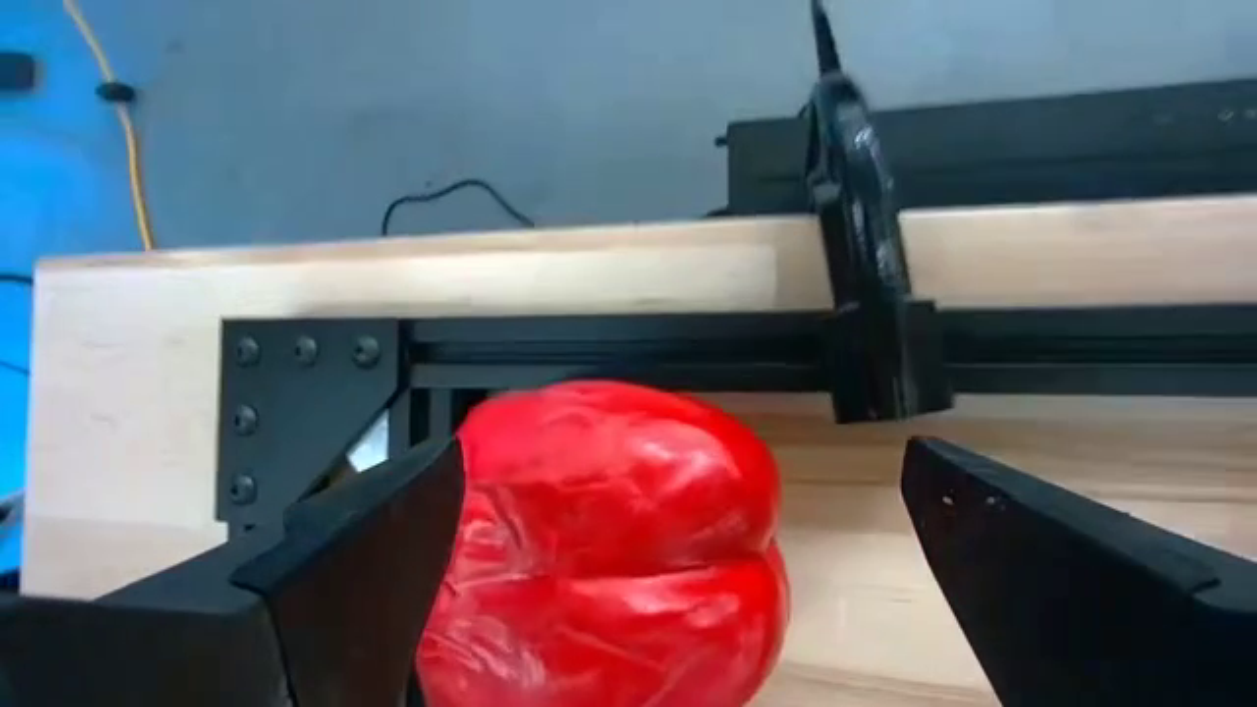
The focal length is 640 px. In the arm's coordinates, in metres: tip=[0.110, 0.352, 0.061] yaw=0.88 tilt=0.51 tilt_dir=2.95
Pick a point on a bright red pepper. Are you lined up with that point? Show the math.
Bright red pepper: pixel (621, 543)
Going straight down, the gripper lands at: (691, 469)
Gap right in the image ≈ -0.012 m
Gap up in the image ≈ -0.012 m
Image right, in the arm's axes = (cos(yaw), sin(yaw)) = (cos(0.88), sin(0.88)) = (0.637, 0.771)
Image up, in the arm's axes = (-sin(yaw), cos(yaw)) = (-0.771, 0.637)
Move = gap right * image right + gap up * image up = -0.012 * (0.637, 0.771) + (-0.012) * (-0.771, 0.637) = (0.002, -0.017) m
Target = tip + move = (0.110, 0.352) + (0.002, -0.017) = (0.112, 0.335) m
Length of the move = sqrt(0.002^2 + (-0.017)^2) = 0.017 m
Lined up (within 0.02 m)? 0.017 < 0.02, so yes
